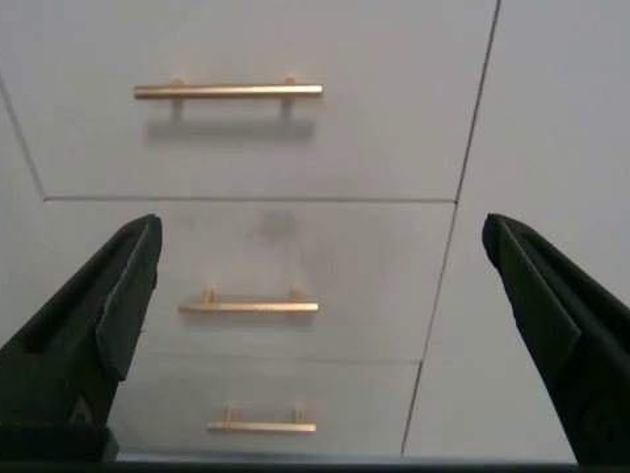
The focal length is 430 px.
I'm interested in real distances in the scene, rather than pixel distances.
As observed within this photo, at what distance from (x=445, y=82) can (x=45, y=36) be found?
1.009 feet

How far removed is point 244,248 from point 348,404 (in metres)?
0.303

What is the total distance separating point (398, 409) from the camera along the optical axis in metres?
0.609

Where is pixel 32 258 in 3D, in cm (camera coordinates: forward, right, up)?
(43.7, -30.1, -2.3)

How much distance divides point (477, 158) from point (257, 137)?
191 mm

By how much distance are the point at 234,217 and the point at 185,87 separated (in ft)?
0.435

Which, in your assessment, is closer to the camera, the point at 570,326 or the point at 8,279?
the point at 570,326

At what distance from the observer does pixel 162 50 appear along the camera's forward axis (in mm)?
317

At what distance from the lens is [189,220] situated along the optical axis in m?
0.408

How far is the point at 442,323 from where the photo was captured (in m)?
0.503

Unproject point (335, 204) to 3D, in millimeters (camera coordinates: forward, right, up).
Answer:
(403, 18, 30)

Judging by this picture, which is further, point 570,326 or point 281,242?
point 281,242

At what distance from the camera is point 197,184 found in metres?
0.386

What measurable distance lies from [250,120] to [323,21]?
0.310 feet

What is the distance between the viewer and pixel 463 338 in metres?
0.519

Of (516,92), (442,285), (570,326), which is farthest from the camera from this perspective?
(442,285)

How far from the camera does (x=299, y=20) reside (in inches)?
12.18

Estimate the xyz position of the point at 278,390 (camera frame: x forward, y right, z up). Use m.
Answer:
(0.580, -0.050, -0.210)

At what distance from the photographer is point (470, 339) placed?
1.705 ft

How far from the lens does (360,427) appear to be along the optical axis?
2.096 ft

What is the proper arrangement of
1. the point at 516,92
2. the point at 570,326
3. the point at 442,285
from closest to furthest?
the point at 570,326
the point at 516,92
the point at 442,285

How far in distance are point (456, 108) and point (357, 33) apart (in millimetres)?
101

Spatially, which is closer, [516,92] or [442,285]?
[516,92]
